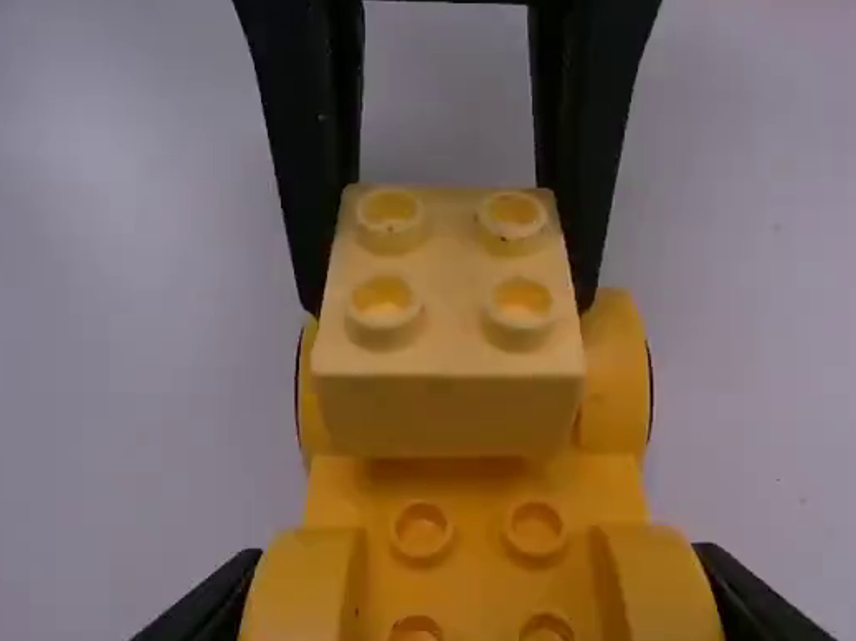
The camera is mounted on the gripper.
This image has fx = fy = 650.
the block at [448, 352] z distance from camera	8 cm
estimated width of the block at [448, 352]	3 cm
